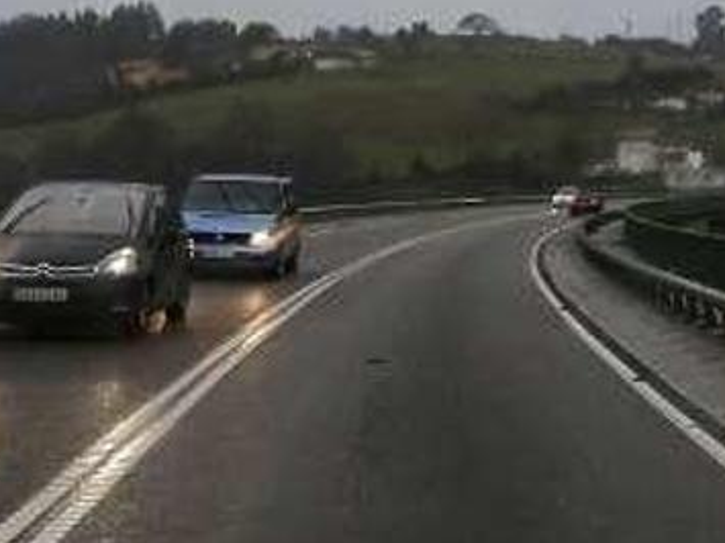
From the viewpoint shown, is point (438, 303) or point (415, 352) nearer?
point (415, 352)

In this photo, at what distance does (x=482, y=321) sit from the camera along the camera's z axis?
2600 cm

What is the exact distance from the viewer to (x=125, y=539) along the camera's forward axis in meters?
9.91

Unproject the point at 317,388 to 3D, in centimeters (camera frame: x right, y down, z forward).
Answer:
(-34, 90, 1702)

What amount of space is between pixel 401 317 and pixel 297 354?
6.07 metres

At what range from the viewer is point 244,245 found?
120 ft

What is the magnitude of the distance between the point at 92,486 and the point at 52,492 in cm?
27

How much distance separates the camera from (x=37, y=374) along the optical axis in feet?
59.4

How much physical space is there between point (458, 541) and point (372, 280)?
87.2ft

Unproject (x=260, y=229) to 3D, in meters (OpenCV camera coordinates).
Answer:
(-1.68, -0.70, 36.73)

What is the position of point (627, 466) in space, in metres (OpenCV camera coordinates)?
(1.50, 1.11, 12.43)

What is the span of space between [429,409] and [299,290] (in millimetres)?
17394

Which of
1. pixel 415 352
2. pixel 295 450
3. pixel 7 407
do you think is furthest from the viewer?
pixel 415 352

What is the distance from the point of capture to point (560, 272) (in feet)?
128

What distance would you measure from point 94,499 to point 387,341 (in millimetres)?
11231

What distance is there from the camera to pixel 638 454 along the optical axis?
13.0 metres

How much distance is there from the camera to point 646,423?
1474 centimetres

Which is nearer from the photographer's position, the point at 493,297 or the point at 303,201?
the point at 493,297

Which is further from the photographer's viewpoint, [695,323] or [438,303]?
[438,303]

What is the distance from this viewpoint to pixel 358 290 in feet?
108

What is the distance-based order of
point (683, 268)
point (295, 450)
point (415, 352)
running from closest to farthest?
point (295, 450) → point (415, 352) → point (683, 268)

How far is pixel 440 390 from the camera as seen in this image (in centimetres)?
1698

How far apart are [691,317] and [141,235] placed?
235 inches
